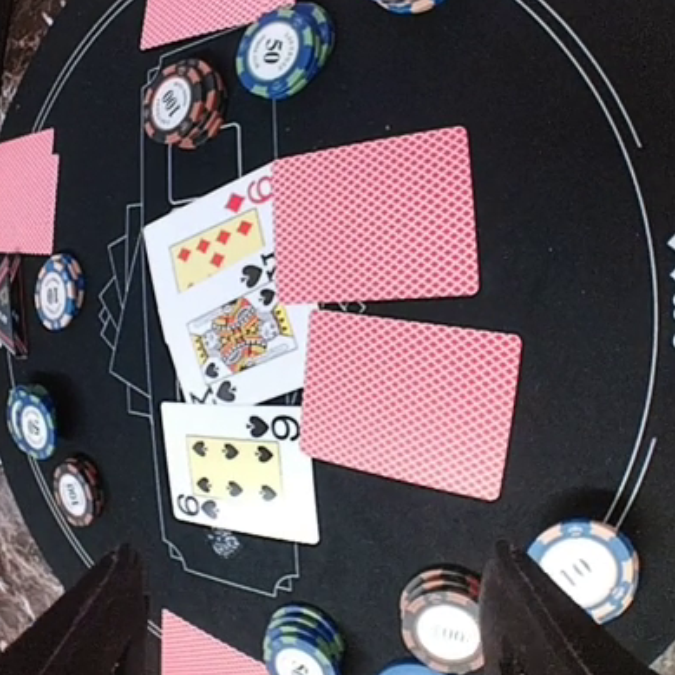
(1) Measure how far the dealt card @ (236, 464) is from the gripper's fingertips. Use a full sentence.
Solution: From the end effector fingertips to the dealt card @ (236, 464) it is 18.1 cm.
